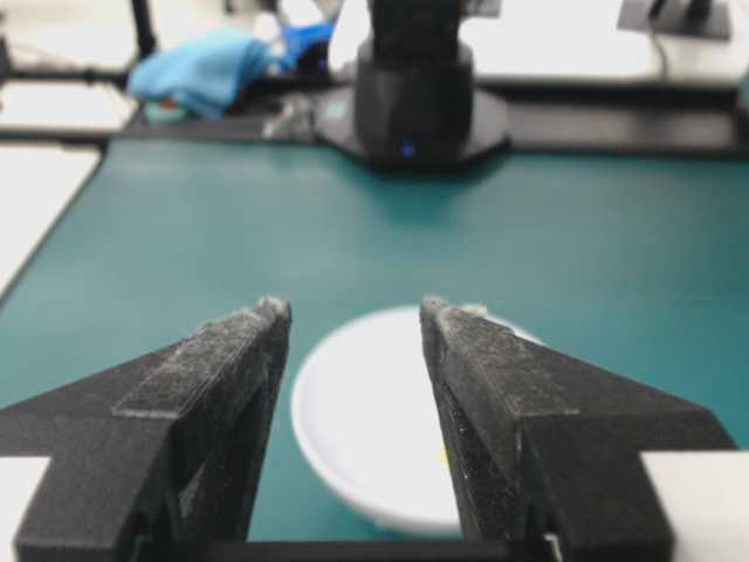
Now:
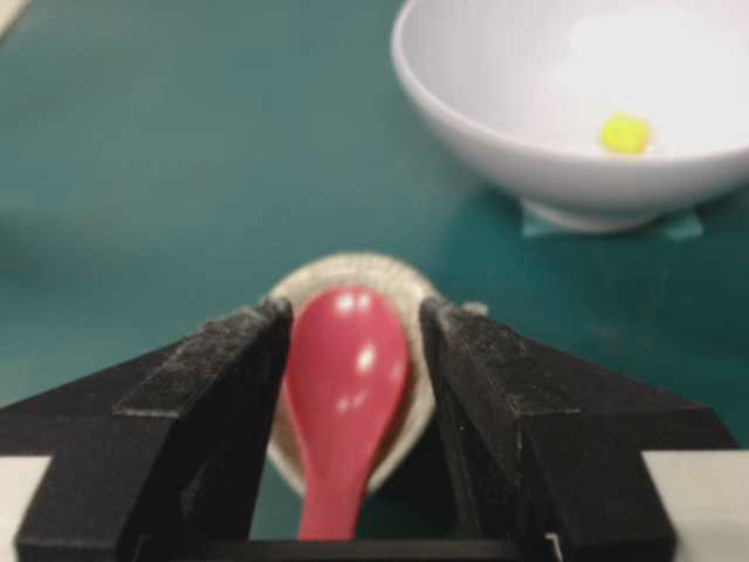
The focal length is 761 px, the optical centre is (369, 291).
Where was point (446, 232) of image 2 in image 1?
[324, 529]
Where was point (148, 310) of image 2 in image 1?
out of view
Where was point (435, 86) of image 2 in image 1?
[323, 425]
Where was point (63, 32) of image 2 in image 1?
[47, 308]
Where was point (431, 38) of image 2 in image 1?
[322, 388]
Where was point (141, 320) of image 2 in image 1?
out of view
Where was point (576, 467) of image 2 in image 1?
on the gripper
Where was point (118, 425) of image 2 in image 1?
on the gripper
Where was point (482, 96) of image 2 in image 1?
[358, 424]
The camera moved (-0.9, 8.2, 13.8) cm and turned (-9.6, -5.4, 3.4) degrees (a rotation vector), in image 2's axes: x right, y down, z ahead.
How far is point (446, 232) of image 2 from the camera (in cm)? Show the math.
In image 1: (324, 529)
Lens distortion: small
Without the rotation = (324, 529) rotated by (9.6, 5.4, -3.4) degrees = (406, 395)
Disparity in y = 395 - 232 = 163 px
Pixels from centre = 395 - 291 = 104 px
Depth = (focal length * move down - pixels from centre * move ahead) / disparity = (761 * 8.2 - 104 * 13.8) / 163 = (6240.2 - 1435.2) / 163 = 4805 / 163 = 29.5 cm
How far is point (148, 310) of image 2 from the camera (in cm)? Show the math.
In image 1: out of view, so can't triangulate
Depth: about 28.0 cm
